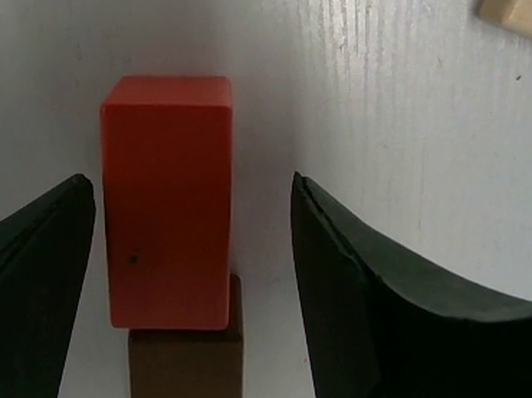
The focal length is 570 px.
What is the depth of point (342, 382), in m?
0.090
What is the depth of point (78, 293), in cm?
13.3
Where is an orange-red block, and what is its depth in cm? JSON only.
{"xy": [167, 127], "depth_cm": 12.1}
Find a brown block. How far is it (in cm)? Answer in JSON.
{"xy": [187, 374], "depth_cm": 14.6}
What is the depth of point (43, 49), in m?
0.150
